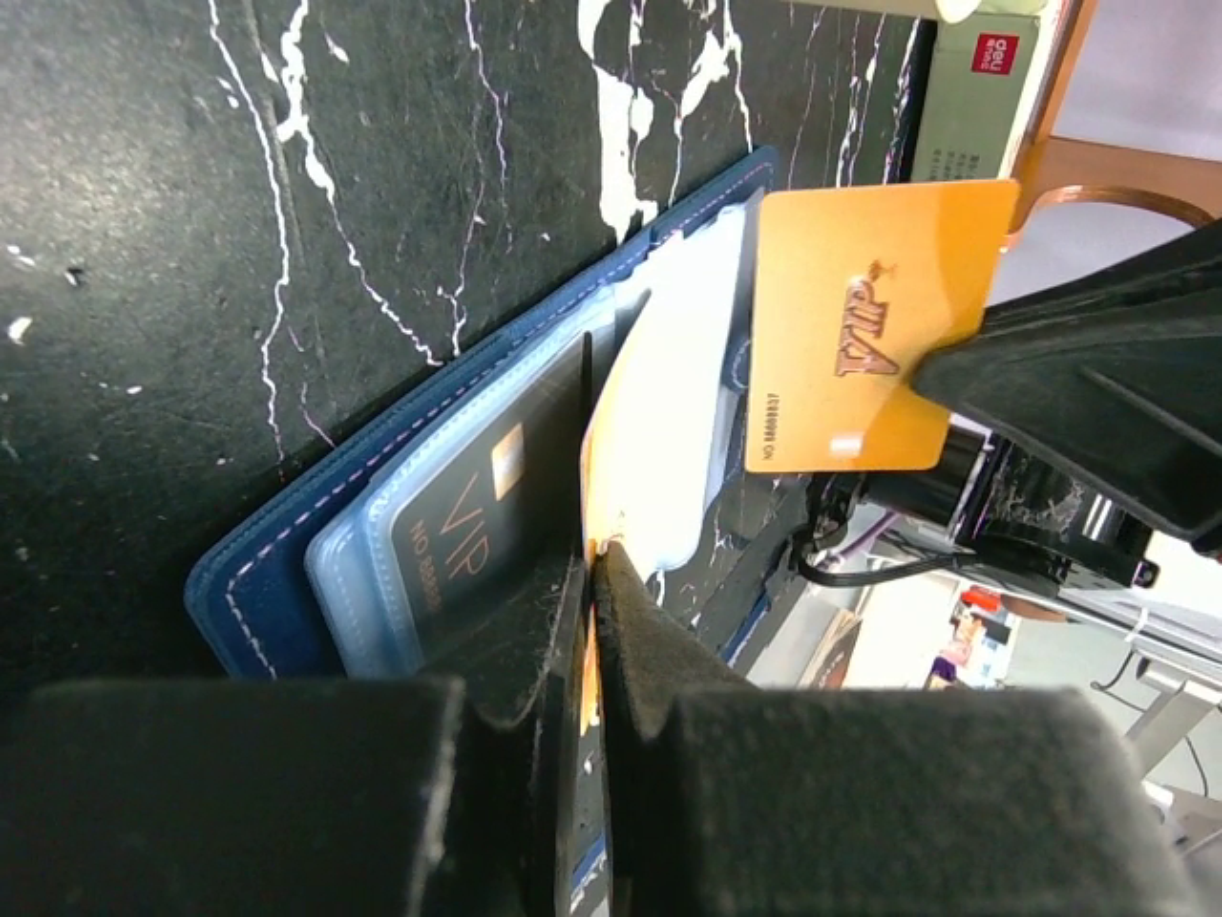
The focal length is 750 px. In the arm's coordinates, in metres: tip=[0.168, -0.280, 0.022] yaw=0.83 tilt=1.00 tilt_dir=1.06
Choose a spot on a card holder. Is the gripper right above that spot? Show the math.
Card holder: pixel (252, 602)
Going straight down, the gripper lands at: (542, 536)
Error right in the picture ≈ -0.061 m
Error up in the picture ≈ 0.042 m (measured in the arm's xy plane; from this camera angle, the point appears below the landing spot)
Picture right, in the arm's axes = (cos(yaw), sin(yaw)) = (cos(0.83), sin(0.83)) = (0.675, 0.738)
Picture up, in the arm's axes = (-sin(yaw), cos(yaw)) = (-0.738, 0.675)
Move = error right × picture right + error up × picture up = -0.061 × (0.675, 0.738) + 0.042 × (-0.738, 0.675) = (-0.072, -0.017) m
New position = tip + move = (0.168, -0.280) + (-0.072, -0.017) = (0.096, -0.297) m
Length of the move = √((-0.072)² + (-0.017)²) = 0.074 m
Lined up (within 0.02 m)? 0.074 ≥ 0.02, so no
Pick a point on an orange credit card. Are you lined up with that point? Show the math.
Orange credit card: pixel (871, 276)
Going straight down, the gripper lands at: (542, 536)
Error right in the picture ≈ 0.082 m
Error up in the picture ≈ 0.035 m
Picture right, in the arm's axes = (cos(yaw), sin(yaw)) = (cos(0.83), sin(0.83)) = (0.675, 0.738)
Picture up, in the arm's axes = (-sin(yaw), cos(yaw)) = (-0.738, 0.675)
Move = error right × picture right + error up × picture up = 0.082 × (0.675, 0.738) + 0.035 × (-0.738, 0.675) = (0.030, 0.084) m
New position = tip + move = (0.168, -0.280) + (0.030, 0.084) = (0.198, -0.196) m
Length of the move = √(0.030² + 0.084²) = 0.089 m
Lined up (within 0.02 m)? 0.089 ≥ 0.02, so no
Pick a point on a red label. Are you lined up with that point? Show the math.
Red label: pixel (995, 48)
Going straight down, the gripper lands at: (542, 536)
Error right in the picture ≈ 0.227 m
Error up in the picture ≈ 0.060 m
Picture right, in the arm's axes = (cos(yaw), sin(yaw)) = (cos(0.83), sin(0.83)) = (0.675, 0.738)
Picture up, in the arm's axes = (-sin(yaw), cos(yaw)) = (-0.738, 0.675)
Move = error right × picture right + error up × picture up = 0.227 × (0.675, 0.738) + 0.060 × (-0.738, 0.675) = (0.109, 0.208) m
New position = tip + move = (0.168, -0.280) + (0.109, 0.208) = (0.277, -0.072) m
Length of the move = √(0.109² + 0.208²) = 0.235 m
Lined up (within 0.02 m)? 0.235 ≥ 0.02, so no
